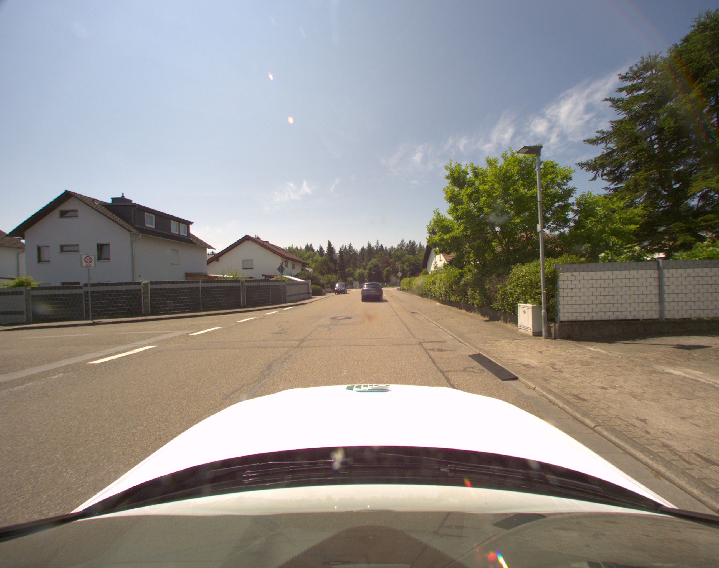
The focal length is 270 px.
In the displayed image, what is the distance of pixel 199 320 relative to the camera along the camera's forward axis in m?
12.1

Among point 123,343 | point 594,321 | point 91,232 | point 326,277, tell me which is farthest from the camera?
point 326,277

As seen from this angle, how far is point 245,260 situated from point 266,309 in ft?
74.5

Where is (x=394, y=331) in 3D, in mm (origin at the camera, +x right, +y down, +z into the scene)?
(931, 1506, 8472)

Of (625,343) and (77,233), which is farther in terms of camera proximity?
(77,233)

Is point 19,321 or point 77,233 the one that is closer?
point 19,321

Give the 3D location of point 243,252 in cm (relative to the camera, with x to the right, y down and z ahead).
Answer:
(-1659, -407, 3689)

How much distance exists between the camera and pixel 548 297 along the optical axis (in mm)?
7524

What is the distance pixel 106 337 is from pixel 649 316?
1495 centimetres

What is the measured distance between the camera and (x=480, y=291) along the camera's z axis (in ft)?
37.7

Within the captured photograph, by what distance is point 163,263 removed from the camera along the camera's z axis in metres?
22.8

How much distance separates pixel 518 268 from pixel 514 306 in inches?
45.9

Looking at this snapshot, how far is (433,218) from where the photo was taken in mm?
11612

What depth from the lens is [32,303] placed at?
14.2 m

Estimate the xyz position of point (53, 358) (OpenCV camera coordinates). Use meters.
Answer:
(-6.62, 1.59, 5.72)

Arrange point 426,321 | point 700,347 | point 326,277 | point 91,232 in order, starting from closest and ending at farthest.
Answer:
point 700,347 → point 426,321 → point 91,232 → point 326,277

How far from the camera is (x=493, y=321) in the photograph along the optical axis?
31.2ft

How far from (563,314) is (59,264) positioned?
3054 cm

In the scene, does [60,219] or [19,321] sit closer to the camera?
[19,321]

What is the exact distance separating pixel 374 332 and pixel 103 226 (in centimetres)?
2324

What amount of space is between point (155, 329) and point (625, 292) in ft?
46.0

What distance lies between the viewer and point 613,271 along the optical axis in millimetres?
6714

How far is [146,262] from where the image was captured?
69.0 ft
